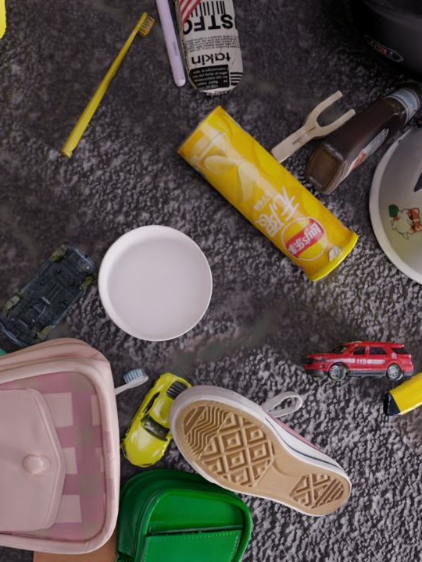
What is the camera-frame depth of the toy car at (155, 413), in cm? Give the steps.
Edge pixels: (180, 376), (133, 464)
Physical size across the view ~ 10.6 cm
Apparent size = sqrt((180 - 133)**2 + (464 - 376)**2) = 100 px
Focal length ~ 720 px
Depth = focal length * physical size / apparent size = 720 * 10.6 / 100 = 76.3 cm
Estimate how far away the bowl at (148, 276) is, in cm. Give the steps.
Edge pixels: (155, 225), (155, 341)
Physical size across the view ~ 12.3 cm
Apparent size = 341 - 225 = 116 px
Depth = focal length * physical size / apparent size = 720 * 12.3 / 116 = 76.3 cm
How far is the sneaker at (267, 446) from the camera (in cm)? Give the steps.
Edge pixels: (168, 421), (349, 478)
Physical size across the view ~ 20.0 cm
Apparent size = sqrt((349 - 168)**2 + (478 - 421)**2) = 190 px
Depth = focal length * physical size / apparent size = 720 * 20.0 / 190 = 75.8 cm
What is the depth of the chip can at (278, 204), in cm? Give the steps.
Edge pixels: (196, 126), (339, 263)
Physical size across the view ~ 21.8 cm
Apparent size = sqrt((339 - 196)**2 + (263 - 126)**2) = 198 px
Depth = focal length * physical size / apparent size = 720 * 21.8 / 198 = 79.3 cm
